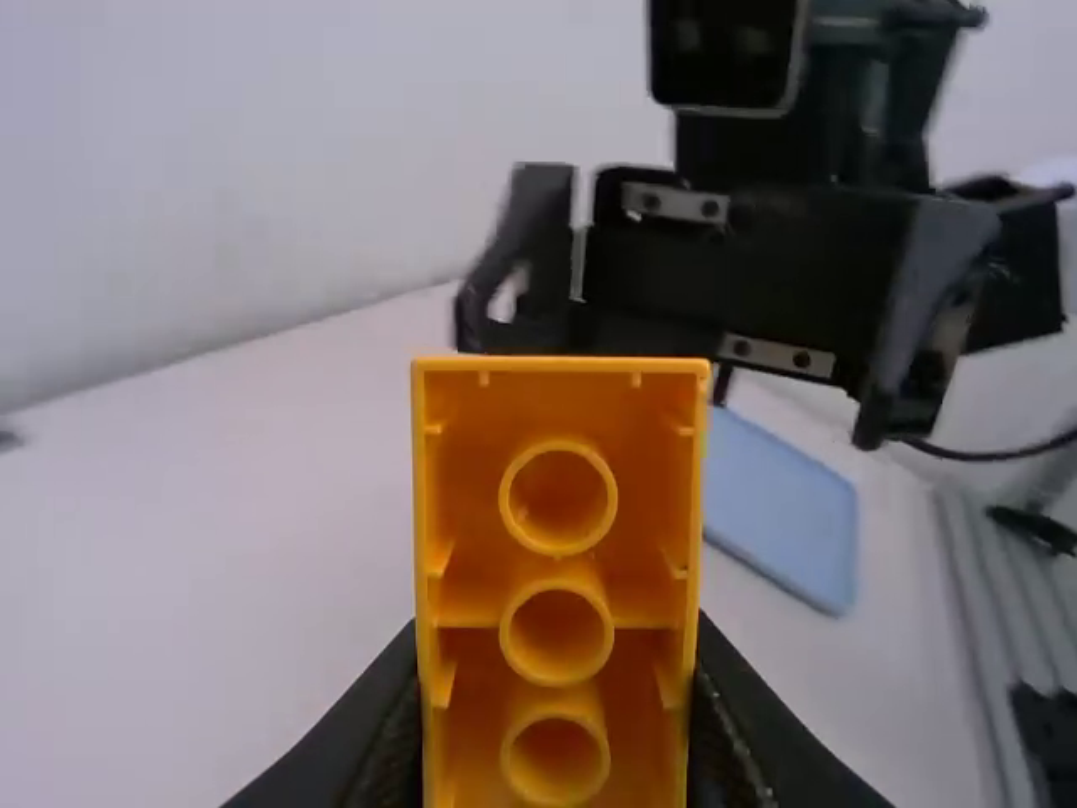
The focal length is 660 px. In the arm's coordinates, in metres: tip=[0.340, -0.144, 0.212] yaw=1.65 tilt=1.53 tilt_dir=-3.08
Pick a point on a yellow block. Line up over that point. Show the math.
Yellow block: at (559, 526)
Where the gripper would land: (556, 648)
Gap right in the image ≈ -0.007 m
Gap up in the image ≈ -0.003 m
Image right, in the arm's axes = (cos(yaw), sin(yaw)) = (cos(1.65), sin(1.65)) = (-0.079, 0.997)
Image up, in the arm's axes = (-sin(yaw), cos(yaw)) = (-0.997, -0.079)
Move = gap right × image right + gap up × image up = -0.007 × (-0.079, 0.997) + (-0.003) × (-0.997, -0.079) = (0.004, -0.007) m
New position = tip + move = (0.340, -0.144) + (0.004, -0.007) = (0.344, -0.151) m
Length of the move = √(0.004² + (-0.007)²) = 0.008 m
Already lined up (within 0.02 m)? 0.008 < 0.02, so yes
